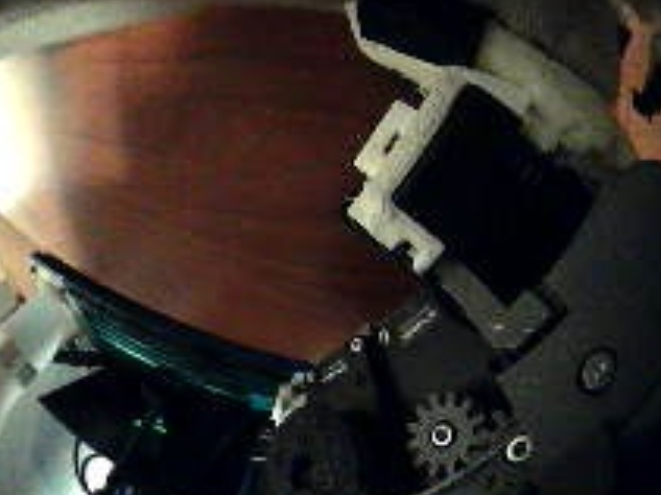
### What's the distance to the spot at pixel (317, 29) from the camera position?
A) 24 millimetres
B) 83 millimetres
C) 45 millimetres
C

### Depth estimate for the spot at pixel (83, 202), please.
A) 77 millimetres
B) 119 millimetres
A

### Quick one: depth of the spot at pixel (120, 95)?
A) 51 millimetres
B) 23 millimetres
C) 110 millimetres
A

### I'd like the distance from the camera to the spot at pixel (264, 164).
A) 67 millimetres
B) 32 millimetres
A

### Depth estimate for the spot at pixel (245, 57), please.
A) 49 millimetres
B) 72 millimetres
A

### Q: distance between the spot at pixel (83, 202) and the spot at pixel (120, 95)?
A) 67 millimetres
B) 32 millimetres
C) 46 millimetres
D) 96 millimetres
A

### Checking: how far is the spot at pixel (371, 277) from my camera right now?
A) 137 millimetres
B) 89 millimetres
B

### How far does the camera sit from the spot at pixel (317, 95)?
A) 56 millimetres
B) 92 millimetres
A

